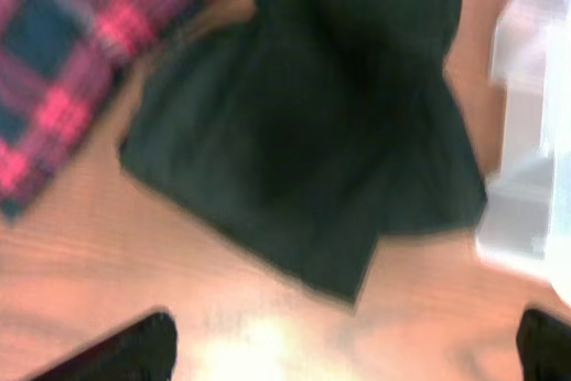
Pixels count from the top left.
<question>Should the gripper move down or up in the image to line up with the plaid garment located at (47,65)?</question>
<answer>Up</answer>
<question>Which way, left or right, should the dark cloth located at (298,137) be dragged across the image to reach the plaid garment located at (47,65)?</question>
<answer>Left</answer>
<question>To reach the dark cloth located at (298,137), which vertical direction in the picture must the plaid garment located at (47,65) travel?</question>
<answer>Down</answer>
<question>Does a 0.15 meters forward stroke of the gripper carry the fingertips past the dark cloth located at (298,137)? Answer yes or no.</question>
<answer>No</answer>
